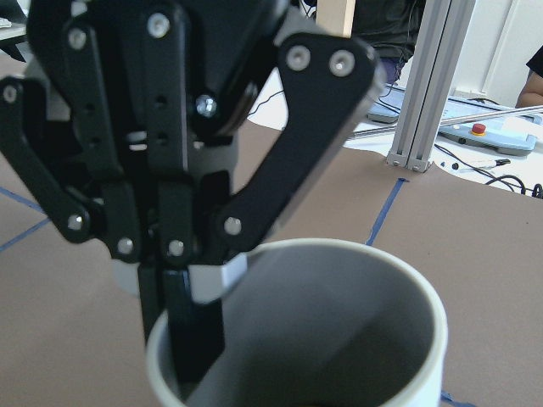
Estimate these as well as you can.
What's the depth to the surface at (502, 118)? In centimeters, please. approximately 102cm
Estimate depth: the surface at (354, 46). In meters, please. approximately 0.09m
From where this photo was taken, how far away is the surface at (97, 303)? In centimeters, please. approximately 43cm
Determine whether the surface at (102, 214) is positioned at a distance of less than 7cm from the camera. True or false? false
